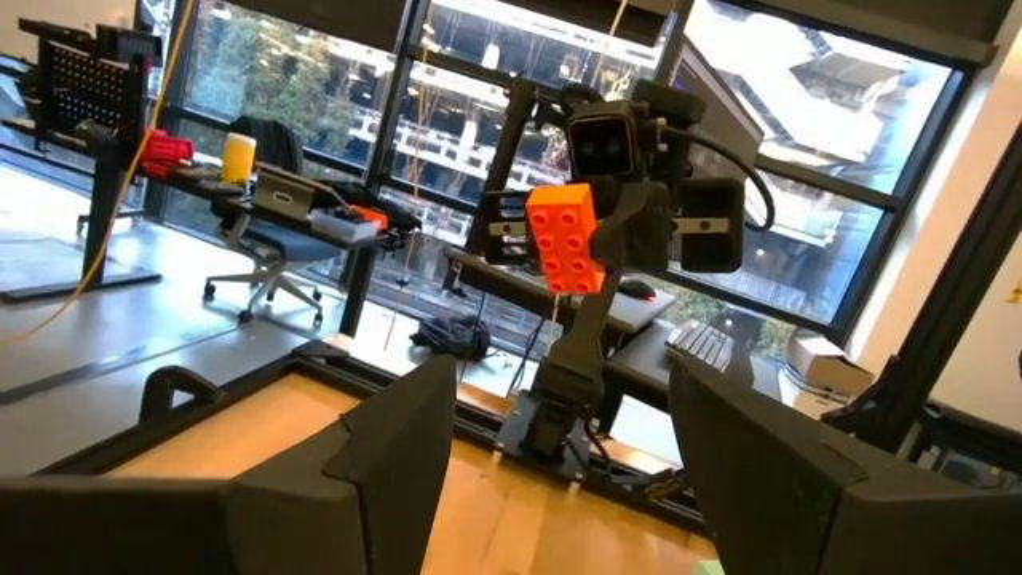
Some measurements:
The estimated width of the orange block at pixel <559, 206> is 3.0cm.
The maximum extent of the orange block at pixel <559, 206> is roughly 6.3cm.
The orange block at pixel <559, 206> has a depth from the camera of 28.0cm.
